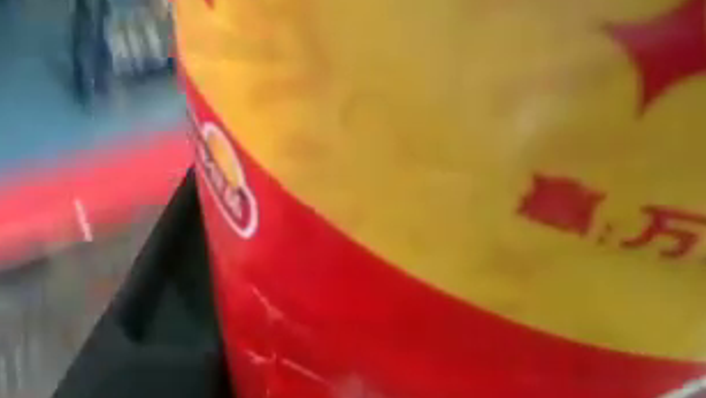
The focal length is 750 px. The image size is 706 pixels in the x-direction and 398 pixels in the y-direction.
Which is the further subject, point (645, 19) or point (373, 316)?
point (373, 316)

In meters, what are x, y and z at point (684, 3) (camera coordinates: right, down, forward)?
(0.017, -0.010, 0.038)

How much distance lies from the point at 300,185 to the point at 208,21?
0.044 ft

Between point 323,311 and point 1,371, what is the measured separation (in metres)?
0.47

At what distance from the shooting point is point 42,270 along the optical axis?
47.8 centimetres

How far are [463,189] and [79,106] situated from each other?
1.664 ft

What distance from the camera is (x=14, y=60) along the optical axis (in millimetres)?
529

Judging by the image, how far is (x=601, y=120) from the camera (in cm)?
4.3

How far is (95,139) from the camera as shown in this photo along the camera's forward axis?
1.637 ft

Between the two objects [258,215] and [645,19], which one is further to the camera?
[258,215]

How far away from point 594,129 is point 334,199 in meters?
0.02

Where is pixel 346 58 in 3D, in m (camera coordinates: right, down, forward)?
(0.000, -0.009, 0.046)

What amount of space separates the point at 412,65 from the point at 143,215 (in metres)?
0.49

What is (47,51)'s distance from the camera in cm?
54.3

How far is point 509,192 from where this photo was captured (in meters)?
0.05

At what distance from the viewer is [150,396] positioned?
0.08 metres

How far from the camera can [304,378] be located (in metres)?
0.07

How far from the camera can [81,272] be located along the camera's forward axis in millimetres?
495

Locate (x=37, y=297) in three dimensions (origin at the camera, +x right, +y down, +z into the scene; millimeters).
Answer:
(-194, 60, 477)
